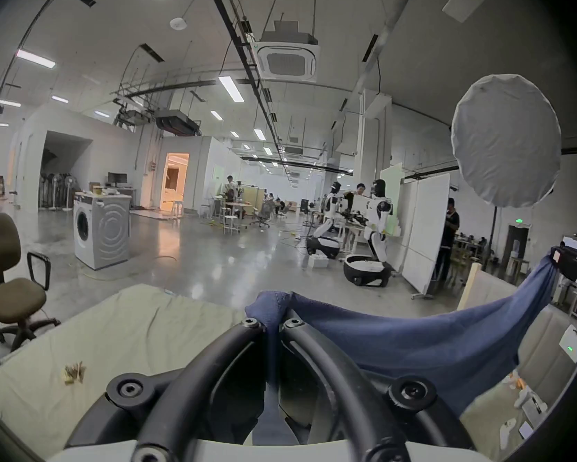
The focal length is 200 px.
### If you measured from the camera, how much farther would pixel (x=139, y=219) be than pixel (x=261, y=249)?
0.67m behind.

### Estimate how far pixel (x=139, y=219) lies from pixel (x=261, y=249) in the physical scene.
Somewhere around 3.88m.

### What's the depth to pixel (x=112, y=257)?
It's 1.69m away.

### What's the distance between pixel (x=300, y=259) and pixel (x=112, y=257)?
I get 3.03m.

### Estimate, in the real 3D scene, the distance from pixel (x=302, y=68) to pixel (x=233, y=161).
Approximately 5.26m.

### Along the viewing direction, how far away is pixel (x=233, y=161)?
Pixel (x=233, y=161) sits about 7.16m away.

